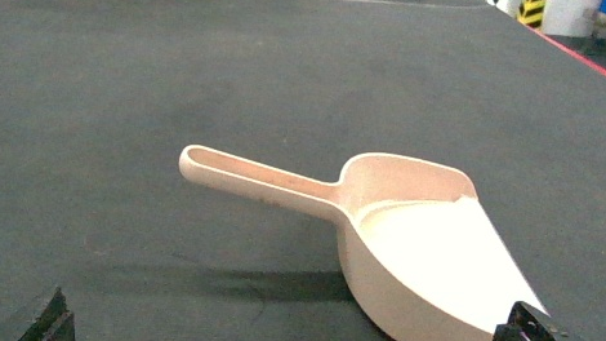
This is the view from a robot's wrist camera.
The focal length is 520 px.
### Give me a length estimate for the beige handle seen at (206, 167). (in cm) Digits only.
11.8

